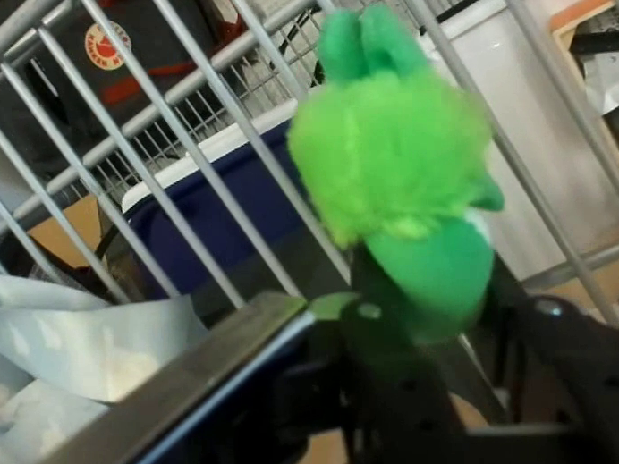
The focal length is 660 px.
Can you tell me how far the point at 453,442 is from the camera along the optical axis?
0.089 m

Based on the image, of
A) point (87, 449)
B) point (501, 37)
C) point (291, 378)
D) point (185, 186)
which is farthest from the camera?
point (185, 186)

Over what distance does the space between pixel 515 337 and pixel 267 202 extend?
537 millimetres

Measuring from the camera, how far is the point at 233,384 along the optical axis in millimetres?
105

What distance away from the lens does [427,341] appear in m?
0.122

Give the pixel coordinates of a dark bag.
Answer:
[150,40]

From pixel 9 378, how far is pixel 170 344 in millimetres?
107

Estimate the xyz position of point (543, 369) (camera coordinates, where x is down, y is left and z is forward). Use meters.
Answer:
(0.024, -0.041, 0.115)

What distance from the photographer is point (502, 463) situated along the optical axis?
8.8cm

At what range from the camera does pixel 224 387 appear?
10.4 cm

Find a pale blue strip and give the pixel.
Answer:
(71, 340)

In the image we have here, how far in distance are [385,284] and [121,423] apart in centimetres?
6.4

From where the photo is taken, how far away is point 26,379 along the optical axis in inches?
11.98

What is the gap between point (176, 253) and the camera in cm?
70.6

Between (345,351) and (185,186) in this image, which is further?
(185,186)

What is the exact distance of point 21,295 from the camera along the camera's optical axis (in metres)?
0.262

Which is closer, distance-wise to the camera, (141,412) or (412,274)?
(141,412)

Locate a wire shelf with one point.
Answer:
(26,22)

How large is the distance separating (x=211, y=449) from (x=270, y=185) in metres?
0.562

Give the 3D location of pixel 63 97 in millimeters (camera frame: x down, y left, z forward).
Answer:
(-178, 325, 866)
